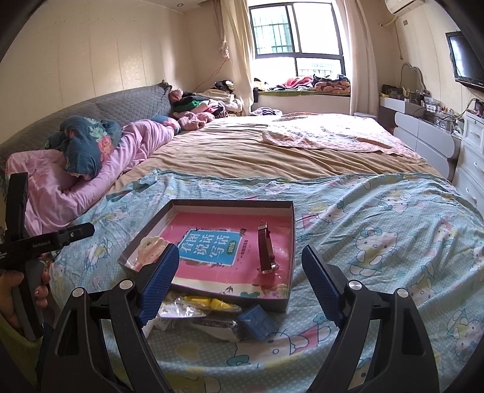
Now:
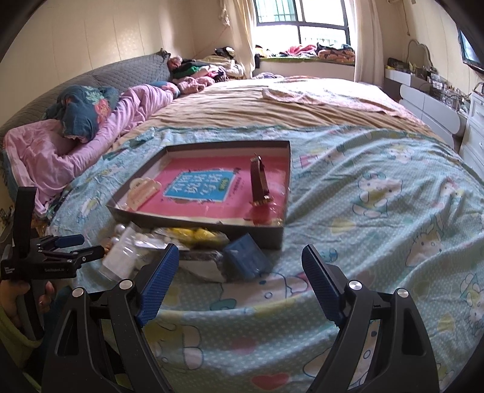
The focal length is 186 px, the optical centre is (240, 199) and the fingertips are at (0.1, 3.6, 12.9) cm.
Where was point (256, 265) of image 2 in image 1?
[266, 330]
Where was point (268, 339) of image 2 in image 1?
[277, 385]
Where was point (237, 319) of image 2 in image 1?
[252, 372]
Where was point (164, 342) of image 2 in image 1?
[187, 389]
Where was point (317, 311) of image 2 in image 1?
[316, 361]
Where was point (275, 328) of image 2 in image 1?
[282, 376]
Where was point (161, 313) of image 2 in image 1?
[186, 367]
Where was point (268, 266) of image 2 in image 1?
[275, 328]
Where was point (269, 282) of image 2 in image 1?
[276, 341]
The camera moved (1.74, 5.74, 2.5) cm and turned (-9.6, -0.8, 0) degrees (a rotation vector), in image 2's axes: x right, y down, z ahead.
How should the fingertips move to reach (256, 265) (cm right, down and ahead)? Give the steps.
In image 1: (266, 330)
Lens distortion: too large to triangulate
Depth by eye ≈ 18.0 cm
Right of the camera ≈ 1.7 cm
Down from the camera ≈ 6.8 cm
Offset = (right, down, depth) - fingertips = (1.7, 6.8, 18.0) - (0.1, 3.6, 12.9) = (1.6, 3.2, 5.1) cm
If I closed now, would that point be between the fingertips? no
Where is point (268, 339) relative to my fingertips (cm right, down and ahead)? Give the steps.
In image 1: (277, 385)
Lens distortion: too large to triangulate
Depth by eye ≈ 13.1 cm
Right of the camera ≈ 2.6 cm
Down from the camera ≈ 12.7 cm
Offset = (right, down, depth) - fingertips = (2.6, 12.7, 13.1) - (0.1, 3.6, 12.9) = (2.5, 9.1, 0.2) cm
If I closed now, would that point be between the fingertips? no
